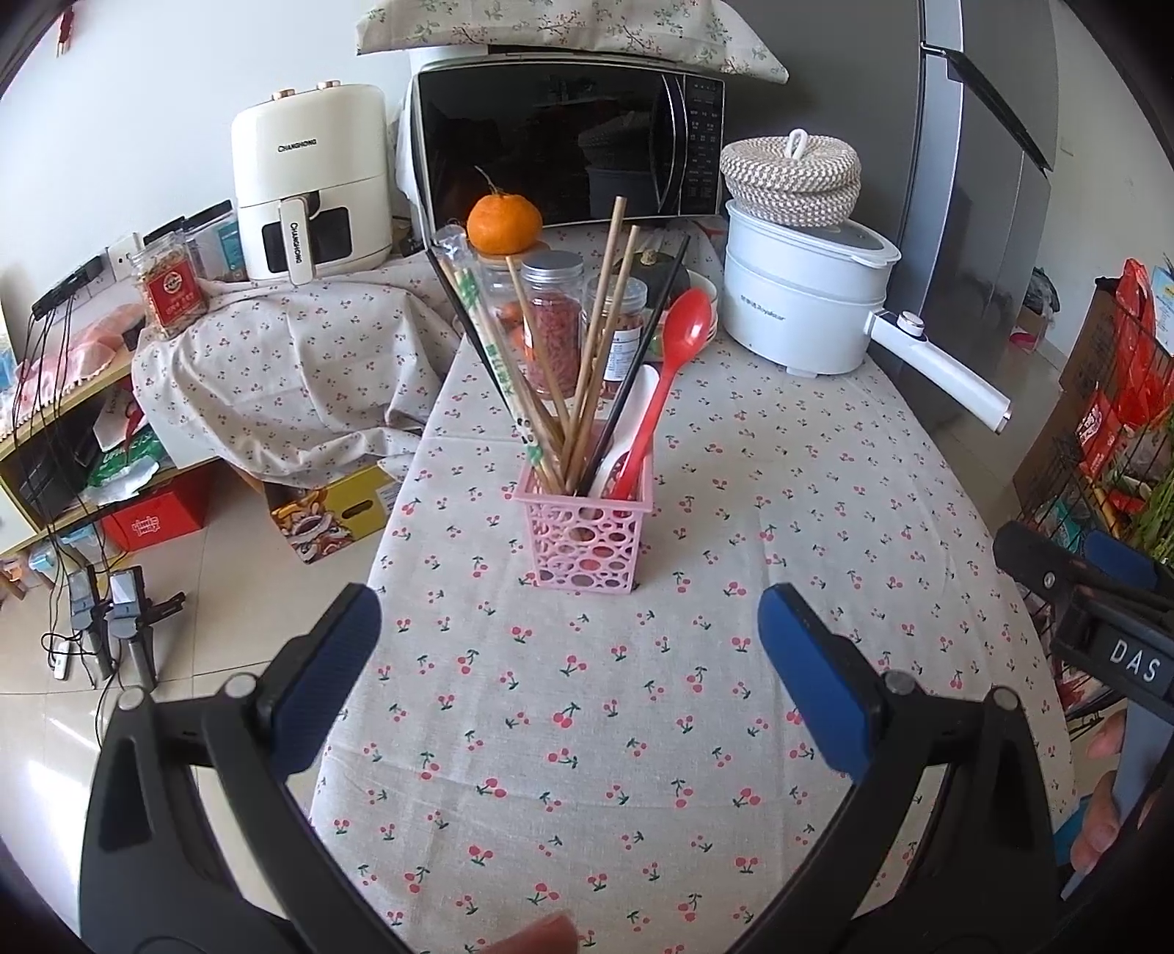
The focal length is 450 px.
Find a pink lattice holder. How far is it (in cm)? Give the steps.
Position in the image: (585, 541)
Edge pixels: (527, 533), (642, 523)
Size in the image = √((642 − 527)² + (533 − 523)²) = 115 px
Actual size ≈ 7.1 cm
Depth = focal length × actual size ÷ size in the image = 450 × 7.1 ÷ 115 = 27.8 cm
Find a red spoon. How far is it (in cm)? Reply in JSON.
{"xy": [687, 326], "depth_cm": 24.9}
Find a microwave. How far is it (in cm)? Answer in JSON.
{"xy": [564, 130], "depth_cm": 47.9}
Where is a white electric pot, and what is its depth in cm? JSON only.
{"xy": [800, 293], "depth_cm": 43.2}
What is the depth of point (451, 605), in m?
0.308
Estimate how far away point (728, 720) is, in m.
0.238
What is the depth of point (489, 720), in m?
0.245
